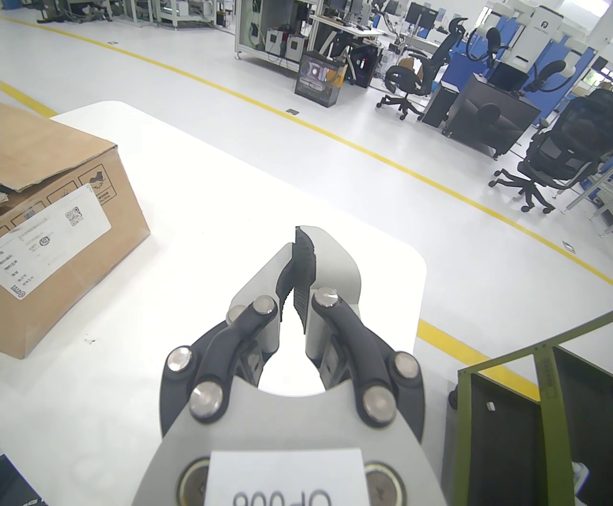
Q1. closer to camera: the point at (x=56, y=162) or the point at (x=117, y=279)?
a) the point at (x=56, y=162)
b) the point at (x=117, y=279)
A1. a

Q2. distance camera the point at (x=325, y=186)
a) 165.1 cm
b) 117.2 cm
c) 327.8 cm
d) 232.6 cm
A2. a

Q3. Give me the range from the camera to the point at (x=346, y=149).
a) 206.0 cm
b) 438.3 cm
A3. a

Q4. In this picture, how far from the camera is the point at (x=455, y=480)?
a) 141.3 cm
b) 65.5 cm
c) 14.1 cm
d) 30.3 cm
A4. b

